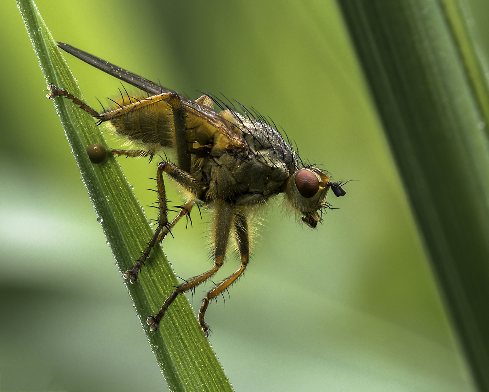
In the real world, the longest dimension of the fly is about 11 millimetres.
The scene depth at the fly is 22 millimetres.
